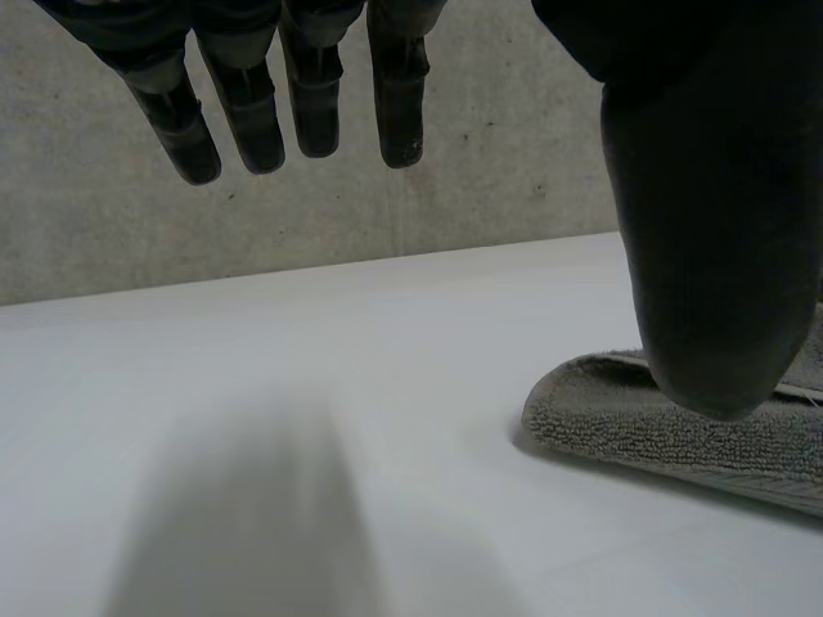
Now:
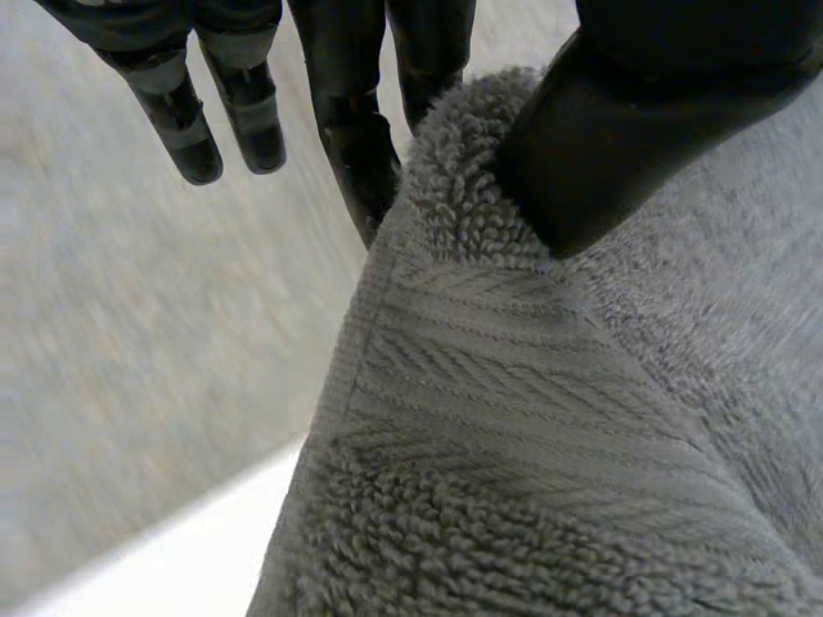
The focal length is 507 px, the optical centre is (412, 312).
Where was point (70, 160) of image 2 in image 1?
out of view
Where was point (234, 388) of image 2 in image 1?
[252, 199]
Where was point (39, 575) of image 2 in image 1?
[49, 283]
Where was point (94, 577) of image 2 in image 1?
[88, 302]
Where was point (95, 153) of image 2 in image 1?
out of view
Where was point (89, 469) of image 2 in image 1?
[111, 216]
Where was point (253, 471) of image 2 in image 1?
[244, 276]
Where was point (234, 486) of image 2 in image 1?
[224, 281]
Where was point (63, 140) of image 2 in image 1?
out of view
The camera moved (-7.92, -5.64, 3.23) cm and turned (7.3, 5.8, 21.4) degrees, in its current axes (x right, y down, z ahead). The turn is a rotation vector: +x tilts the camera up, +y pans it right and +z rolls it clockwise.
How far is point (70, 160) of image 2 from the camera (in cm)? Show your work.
Match in image 1: out of view, so can't triangulate
Depth by eye ≈ 49.5 cm
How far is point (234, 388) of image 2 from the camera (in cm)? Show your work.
Match in image 1: (252, 199)
Lens distortion: small
Corrected for the turn = (252, 199) rotated by (-7.3, -5.8, -21.4) degrees = (177, 338)
Shift in x = 177 - 234 = -57 px
Pixels from centre = 177 - 412 = -235 px
Depth = (focal length * move right - pixels from centre * move ahead) / shift = (507 * (-7.92) - (-235) * 3.23) / (-57) = (-4015.44 - (-759.05)) / (-57) = -3256.39 / (-57) = 57.1 cm
